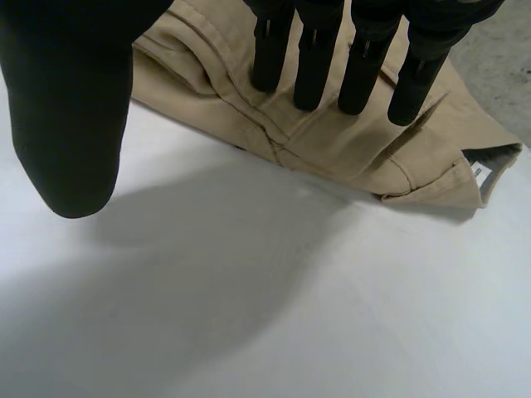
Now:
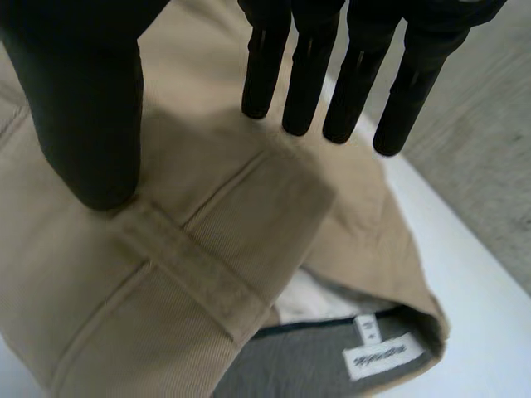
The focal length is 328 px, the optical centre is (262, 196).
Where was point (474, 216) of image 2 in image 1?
[471, 81]
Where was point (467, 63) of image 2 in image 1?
out of view
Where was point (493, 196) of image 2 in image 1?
[490, 53]
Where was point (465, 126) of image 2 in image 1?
out of view
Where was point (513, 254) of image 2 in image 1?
[513, 110]
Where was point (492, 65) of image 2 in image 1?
out of view
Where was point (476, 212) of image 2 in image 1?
[473, 75]
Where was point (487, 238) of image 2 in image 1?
[485, 100]
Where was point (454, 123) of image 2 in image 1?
out of view
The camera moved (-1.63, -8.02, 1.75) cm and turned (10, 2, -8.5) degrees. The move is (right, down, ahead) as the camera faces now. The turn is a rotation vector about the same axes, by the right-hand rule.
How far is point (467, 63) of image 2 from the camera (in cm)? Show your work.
Match in image 1: out of view, so can't triangulate
Estimated depth ≈ 56.8 cm
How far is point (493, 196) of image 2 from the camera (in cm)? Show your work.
Match in image 1: (490, 53)
Lens distortion: small
With the camera's turn undone = (490, 53) rotated by (-10, -2, 8.5) degrees = (476, 150)
Disparity in y = 150 - 196 = -46 px
Pixels from centre = 150 - 196 = -46 px
Depth = (focal length × move down - pixels from centre × move ahead) / disparity = (328 × (-8.02) - (-46) × 1.75) / (-46) = (-2630.56 - (-80.5)) / (-46) = -2550.06 / (-46) = 55.4 cm
